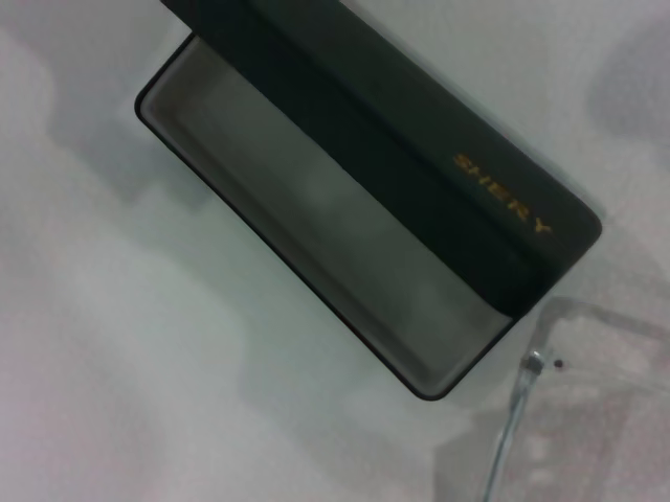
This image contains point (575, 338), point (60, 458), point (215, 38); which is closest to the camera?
point (215, 38)

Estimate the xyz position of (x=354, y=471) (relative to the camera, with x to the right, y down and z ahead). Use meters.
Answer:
(0.004, 0.078, 0.226)

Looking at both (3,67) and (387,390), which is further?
(3,67)

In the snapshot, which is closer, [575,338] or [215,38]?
[215,38]

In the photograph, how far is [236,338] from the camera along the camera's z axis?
0.795 ft

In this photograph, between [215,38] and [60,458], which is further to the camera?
[60,458]

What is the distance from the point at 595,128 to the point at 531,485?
121 mm

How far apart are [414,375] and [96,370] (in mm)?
128

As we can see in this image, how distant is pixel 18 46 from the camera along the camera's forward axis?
0.284 m

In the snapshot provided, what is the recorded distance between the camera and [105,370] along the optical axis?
25.5 cm

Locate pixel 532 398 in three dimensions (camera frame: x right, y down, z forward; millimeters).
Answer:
(64, 49, 213)

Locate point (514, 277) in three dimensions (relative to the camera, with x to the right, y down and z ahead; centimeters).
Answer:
(4.2, 0.6, 15.4)

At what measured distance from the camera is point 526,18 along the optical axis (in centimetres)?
22.5

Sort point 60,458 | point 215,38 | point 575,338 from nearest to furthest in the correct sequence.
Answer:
point 215,38
point 575,338
point 60,458

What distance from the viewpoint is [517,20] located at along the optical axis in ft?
0.741

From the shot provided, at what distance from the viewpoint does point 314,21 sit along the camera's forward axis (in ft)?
0.613

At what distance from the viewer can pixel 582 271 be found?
0.212 metres

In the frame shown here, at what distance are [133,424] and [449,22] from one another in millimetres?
194

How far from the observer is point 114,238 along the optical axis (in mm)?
260

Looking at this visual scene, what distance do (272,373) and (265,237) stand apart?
51 millimetres

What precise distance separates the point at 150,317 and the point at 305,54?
133 millimetres

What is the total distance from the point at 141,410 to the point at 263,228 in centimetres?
8.6

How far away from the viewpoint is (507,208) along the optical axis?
0.515 ft
